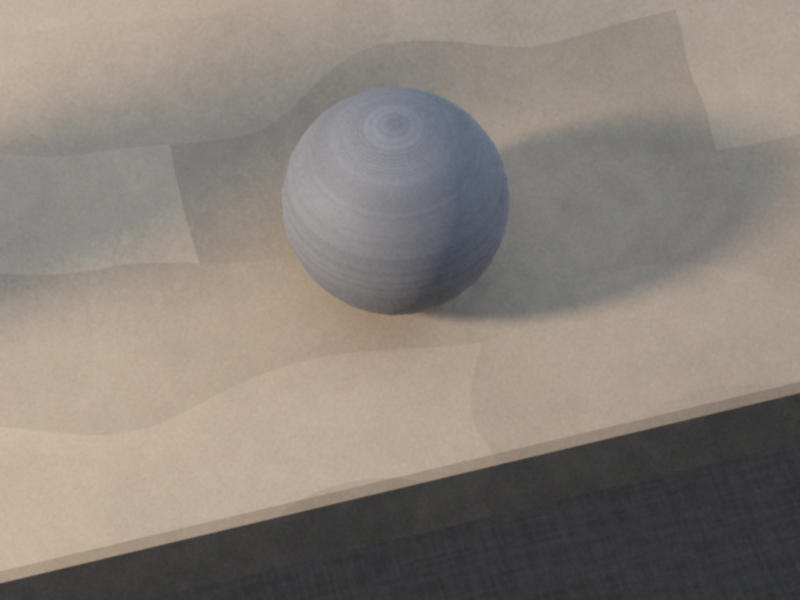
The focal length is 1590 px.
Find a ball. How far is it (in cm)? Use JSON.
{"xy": [395, 201], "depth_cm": 36.9}
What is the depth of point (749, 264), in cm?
41.9
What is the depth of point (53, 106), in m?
0.457
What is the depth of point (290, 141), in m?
0.447
